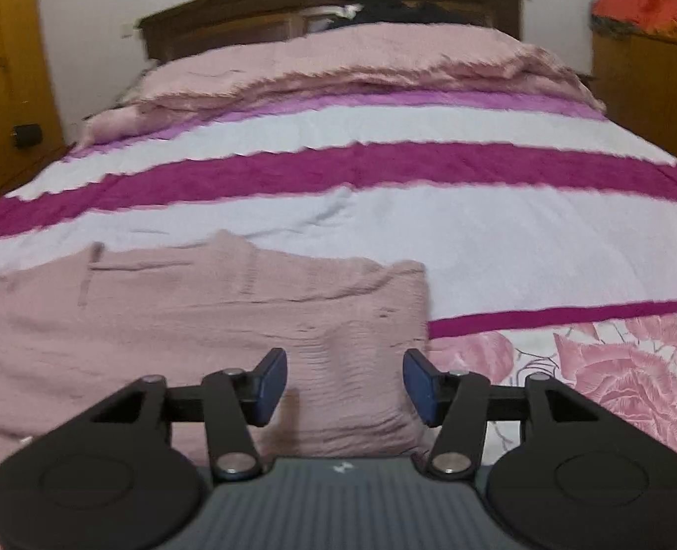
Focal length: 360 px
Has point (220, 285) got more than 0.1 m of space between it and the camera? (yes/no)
Yes.

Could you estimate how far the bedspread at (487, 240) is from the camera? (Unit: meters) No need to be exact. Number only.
0.29

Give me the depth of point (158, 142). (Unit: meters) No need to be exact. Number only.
0.76

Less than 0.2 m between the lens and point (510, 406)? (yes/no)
Yes.

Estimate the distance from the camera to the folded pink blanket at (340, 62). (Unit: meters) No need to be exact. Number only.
0.91

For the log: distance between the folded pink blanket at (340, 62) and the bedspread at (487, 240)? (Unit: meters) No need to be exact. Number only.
0.85

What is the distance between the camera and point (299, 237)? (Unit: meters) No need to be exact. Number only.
0.31

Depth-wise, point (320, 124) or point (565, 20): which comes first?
point (320, 124)

